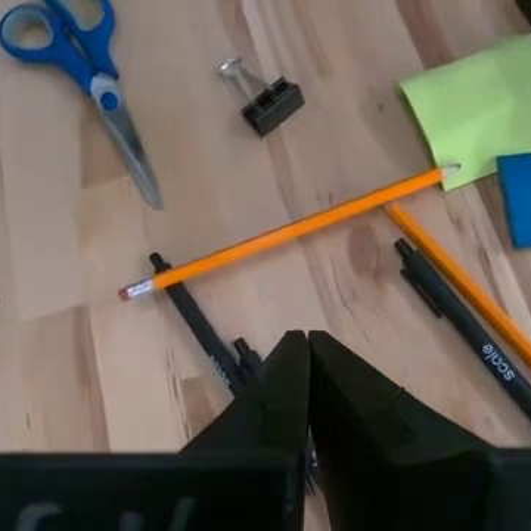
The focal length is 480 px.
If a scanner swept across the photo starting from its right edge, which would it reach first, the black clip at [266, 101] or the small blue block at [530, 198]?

The small blue block.

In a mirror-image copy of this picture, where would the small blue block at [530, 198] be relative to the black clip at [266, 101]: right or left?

Left.

